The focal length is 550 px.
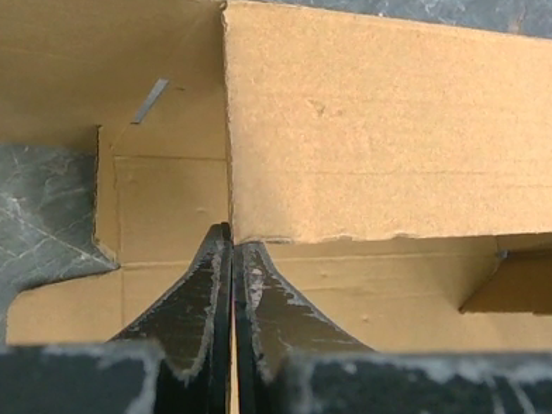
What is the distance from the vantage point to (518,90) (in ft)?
0.568

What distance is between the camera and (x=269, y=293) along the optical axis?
99 millimetres

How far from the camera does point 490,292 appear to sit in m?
0.365

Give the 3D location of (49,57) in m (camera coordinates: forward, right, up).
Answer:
(0.174, -0.075, 0.050)

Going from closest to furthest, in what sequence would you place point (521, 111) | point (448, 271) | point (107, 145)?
point (521, 111) → point (107, 145) → point (448, 271)

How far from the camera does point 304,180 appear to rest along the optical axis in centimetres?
13.7

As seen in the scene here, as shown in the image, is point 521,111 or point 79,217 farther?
point 79,217

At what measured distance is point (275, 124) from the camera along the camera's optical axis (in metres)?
0.137

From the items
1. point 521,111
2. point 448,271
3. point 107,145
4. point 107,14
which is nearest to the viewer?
point 107,14

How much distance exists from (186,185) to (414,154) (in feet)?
0.558

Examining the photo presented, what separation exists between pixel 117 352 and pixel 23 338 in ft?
0.816

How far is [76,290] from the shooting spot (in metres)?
0.267

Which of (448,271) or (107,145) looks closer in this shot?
(107,145)

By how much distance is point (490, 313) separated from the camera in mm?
352

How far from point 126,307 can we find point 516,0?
1.272 feet

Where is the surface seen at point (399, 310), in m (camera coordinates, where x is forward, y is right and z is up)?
(0.350, 0.075, -0.063)

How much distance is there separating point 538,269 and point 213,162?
0.695ft

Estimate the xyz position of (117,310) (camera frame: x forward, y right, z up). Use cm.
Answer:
(27.4, -8.0, -5.2)

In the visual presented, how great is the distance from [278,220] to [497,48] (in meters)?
0.097

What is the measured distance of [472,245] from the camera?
0.381 m

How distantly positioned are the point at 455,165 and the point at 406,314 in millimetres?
212

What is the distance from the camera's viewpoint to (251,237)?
12.8 cm
